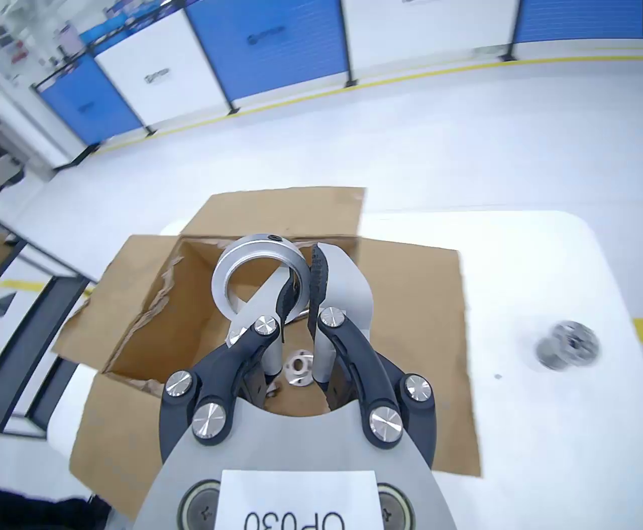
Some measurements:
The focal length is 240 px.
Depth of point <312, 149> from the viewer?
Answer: 192.6 centimetres
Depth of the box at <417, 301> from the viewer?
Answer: 25.2 centimetres
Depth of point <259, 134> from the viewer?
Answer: 232.3 centimetres
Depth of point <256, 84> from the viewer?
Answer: 257.4 centimetres
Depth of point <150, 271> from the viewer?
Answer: 38.2 centimetres
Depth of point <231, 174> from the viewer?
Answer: 205.7 centimetres
